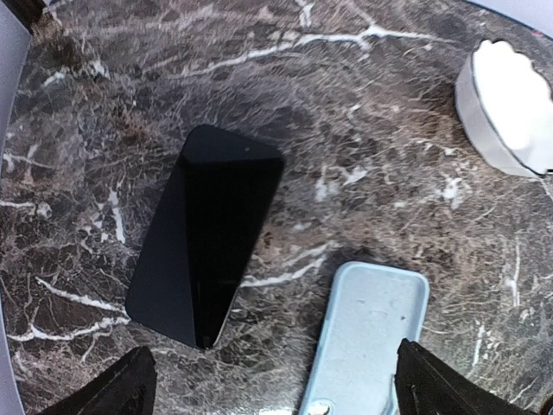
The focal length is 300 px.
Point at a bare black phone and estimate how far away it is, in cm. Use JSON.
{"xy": [207, 233], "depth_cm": 19.5}
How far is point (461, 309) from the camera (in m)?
0.205
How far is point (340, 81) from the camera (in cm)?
22.2
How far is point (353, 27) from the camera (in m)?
0.232
